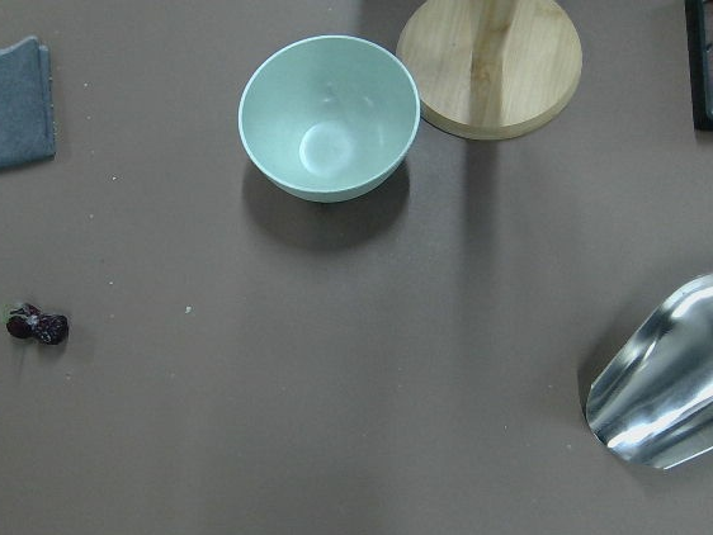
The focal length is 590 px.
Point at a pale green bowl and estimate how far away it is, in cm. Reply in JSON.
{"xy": [330, 107], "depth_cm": 48.0}
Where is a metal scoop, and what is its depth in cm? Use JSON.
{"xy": [650, 411], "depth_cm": 38.6}
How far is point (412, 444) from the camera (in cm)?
41.6
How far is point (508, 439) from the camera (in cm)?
41.1
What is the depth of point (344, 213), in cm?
47.0
